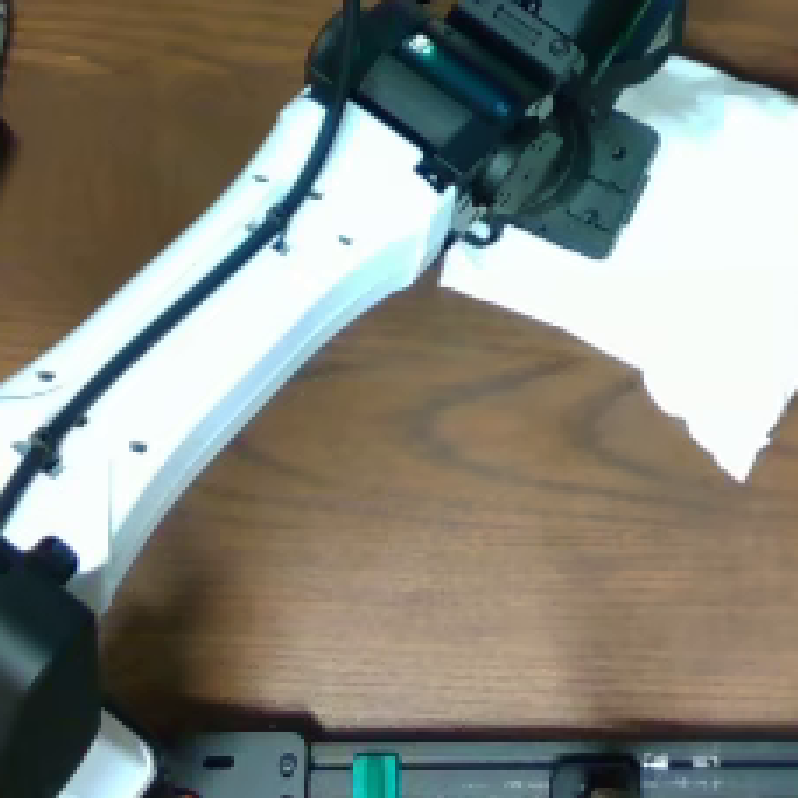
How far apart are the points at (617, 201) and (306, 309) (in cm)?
24.2
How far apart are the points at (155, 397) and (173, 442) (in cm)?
1.4
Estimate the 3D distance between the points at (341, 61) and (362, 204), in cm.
5.7
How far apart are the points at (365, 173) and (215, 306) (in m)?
0.068
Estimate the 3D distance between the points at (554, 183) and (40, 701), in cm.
31.5
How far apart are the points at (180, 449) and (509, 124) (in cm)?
15.3
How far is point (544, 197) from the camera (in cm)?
66.9
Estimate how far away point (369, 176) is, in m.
0.509
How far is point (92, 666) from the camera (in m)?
0.438
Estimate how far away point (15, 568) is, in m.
0.415
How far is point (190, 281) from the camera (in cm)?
47.6
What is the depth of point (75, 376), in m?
0.452
